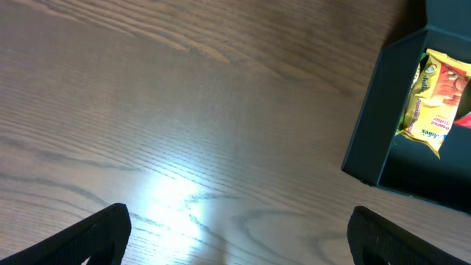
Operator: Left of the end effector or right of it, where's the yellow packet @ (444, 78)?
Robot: right
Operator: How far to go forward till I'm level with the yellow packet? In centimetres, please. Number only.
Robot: 20.2
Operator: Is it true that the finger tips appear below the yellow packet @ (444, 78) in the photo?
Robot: yes
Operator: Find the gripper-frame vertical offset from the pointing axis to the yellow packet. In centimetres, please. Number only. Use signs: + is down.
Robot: -0.8
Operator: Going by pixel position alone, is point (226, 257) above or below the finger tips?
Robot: below
